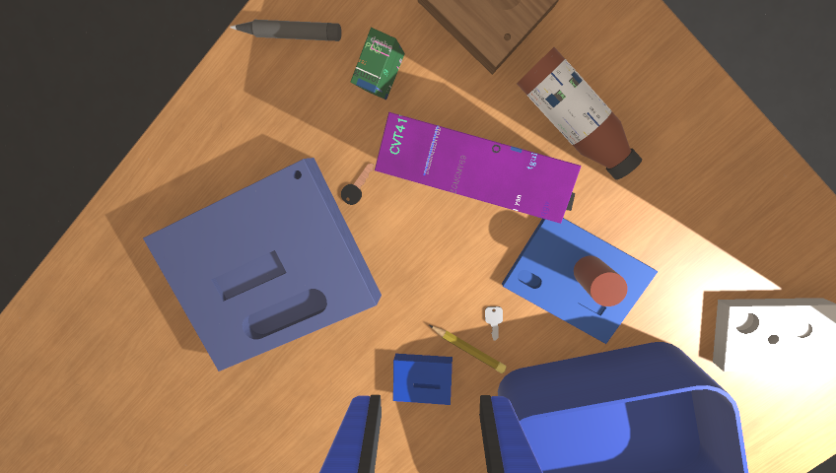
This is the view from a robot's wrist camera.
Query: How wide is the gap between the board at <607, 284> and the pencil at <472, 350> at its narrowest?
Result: 7.8 centimetres.
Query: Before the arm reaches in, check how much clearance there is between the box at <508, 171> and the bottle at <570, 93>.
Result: 1.8 centimetres.
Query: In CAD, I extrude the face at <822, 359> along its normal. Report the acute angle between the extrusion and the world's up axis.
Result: 0°.
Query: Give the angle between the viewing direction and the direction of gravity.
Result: 13°.
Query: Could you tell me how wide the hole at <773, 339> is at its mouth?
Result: 1.1 centimetres.
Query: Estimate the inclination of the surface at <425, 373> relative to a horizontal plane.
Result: 0°.
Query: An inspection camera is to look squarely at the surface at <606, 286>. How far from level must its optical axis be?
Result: 90°.
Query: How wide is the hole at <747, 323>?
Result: 2.3 centimetres.
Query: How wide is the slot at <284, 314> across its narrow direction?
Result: 2.9 centimetres.
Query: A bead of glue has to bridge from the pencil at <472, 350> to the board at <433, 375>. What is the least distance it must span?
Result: 1.6 centimetres.
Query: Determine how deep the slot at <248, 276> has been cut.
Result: 0.8 centimetres.
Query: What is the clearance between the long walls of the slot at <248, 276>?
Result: 2.7 centimetres.
